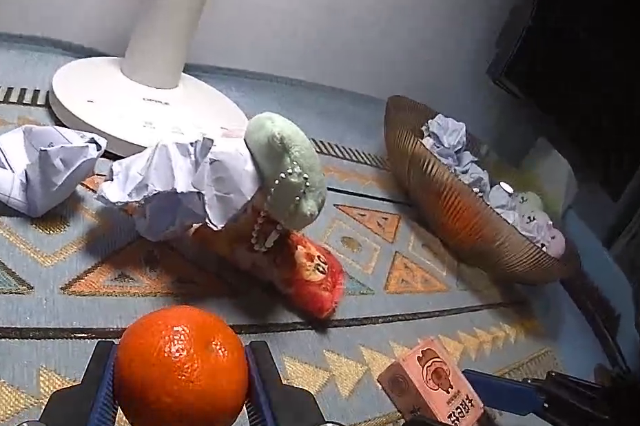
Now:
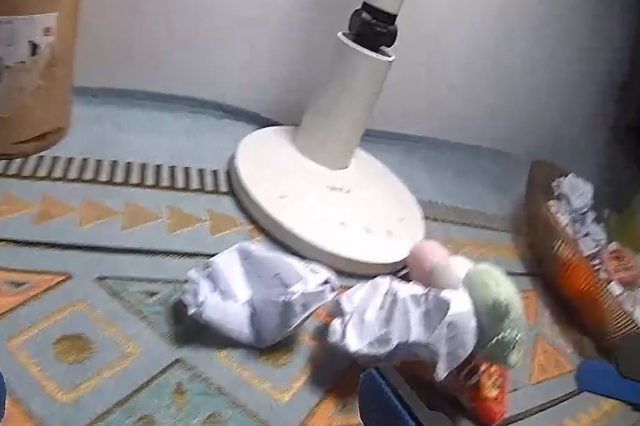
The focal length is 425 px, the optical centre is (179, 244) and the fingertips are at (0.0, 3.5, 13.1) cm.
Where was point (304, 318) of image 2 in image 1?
[70, 182]
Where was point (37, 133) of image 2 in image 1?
out of view
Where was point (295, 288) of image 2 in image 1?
[56, 145]
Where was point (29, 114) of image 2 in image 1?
out of view
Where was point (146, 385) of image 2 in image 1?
out of view
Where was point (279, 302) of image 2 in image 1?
[39, 159]
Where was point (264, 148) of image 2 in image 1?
[86, 69]
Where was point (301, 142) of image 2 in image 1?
[126, 65]
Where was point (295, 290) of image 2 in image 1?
[55, 146]
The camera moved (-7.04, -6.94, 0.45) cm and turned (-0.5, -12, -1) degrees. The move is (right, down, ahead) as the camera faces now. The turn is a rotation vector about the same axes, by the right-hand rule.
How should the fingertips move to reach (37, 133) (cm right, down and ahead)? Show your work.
In image 1: out of view, so can't triangulate
Estimated depth: about 28.1 cm
Right of the camera: about -10.0 cm
Down from the camera: about -7.8 cm
From the fingertips = (right, down, depth) - fingertips = (-10.0, -7.8, 28.1) - (0.0, 3.5, 13.1) = (-10.0, -11.3, 15.0) cm
Is that point where the fingertips would close? no
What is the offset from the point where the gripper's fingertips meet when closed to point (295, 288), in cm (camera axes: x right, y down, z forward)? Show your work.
In image 1: (56, 145)
Lens distortion: small
Without the rotation = (56, 145) rotated by (0.5, 12, 1) degrees = (150, 143)
Shift in x = 150 - 295 = -145 px
Pixels from centre = 150 - 179 = -29 px
Depth = (focal length * move right - pixels from centre * move ahead) / shift = (425 * (-7.04) - (-29) * 0.45) / (-145) = (-2992 - (-13.05)) / (-145) = -2978.95 / (-145) = 20.5 cm
Right of the camera: about 5.8 cm
Down from the camera: about 2.2 cm
From the fingertips = (right, down, depth) - fingertips = (5.8, 2.2, 20.5) - (0.0, 3.5, 13.1) = (5.8, -1.3, 7.4) cm
Is that point where the fingertips would close? no
